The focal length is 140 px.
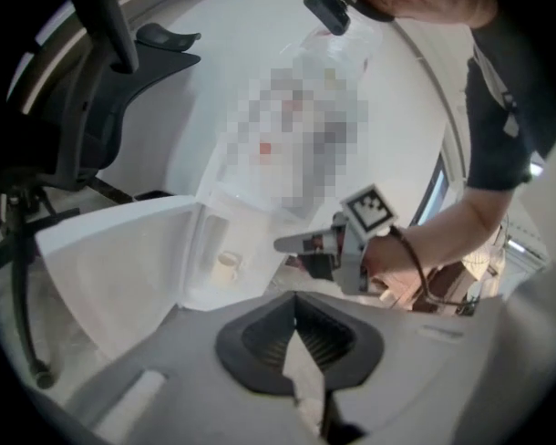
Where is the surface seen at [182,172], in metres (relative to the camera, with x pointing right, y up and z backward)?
(-0.454, 0.236, -0.571)

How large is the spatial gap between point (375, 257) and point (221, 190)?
31.0 centimetres

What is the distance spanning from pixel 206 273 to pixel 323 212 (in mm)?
698

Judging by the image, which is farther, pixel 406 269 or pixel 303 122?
pixel 303 122

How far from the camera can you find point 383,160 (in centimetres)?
80.3

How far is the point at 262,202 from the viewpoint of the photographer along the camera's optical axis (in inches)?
12.58

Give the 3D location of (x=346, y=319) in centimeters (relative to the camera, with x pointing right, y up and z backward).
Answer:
(3.6, -5.2, -5.8)

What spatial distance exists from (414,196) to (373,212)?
158.2cm

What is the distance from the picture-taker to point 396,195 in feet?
3.107

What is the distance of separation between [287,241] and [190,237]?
0.848 ft

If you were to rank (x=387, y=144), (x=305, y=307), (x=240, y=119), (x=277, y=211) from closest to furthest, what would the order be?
(x=305, y=307), (x=240, y=119), (x=277, y=211), (x=387, y=144)

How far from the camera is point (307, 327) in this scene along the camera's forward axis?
0.083 metres

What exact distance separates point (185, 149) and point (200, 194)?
47.4cm

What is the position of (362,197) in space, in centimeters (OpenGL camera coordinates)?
(11.5, 3.5, -16.7)

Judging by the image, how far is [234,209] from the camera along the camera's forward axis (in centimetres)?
30.2

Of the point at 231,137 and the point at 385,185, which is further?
the point at 385,185

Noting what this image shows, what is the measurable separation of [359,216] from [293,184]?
20.1cm

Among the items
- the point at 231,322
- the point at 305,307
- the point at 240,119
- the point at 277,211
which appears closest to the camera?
the point at 231,322

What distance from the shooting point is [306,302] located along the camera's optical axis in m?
0.084

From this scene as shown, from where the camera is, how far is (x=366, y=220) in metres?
0.156

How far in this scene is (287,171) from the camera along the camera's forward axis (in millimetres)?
317

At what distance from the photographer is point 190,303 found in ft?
1.189

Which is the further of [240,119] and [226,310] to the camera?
[240,119]
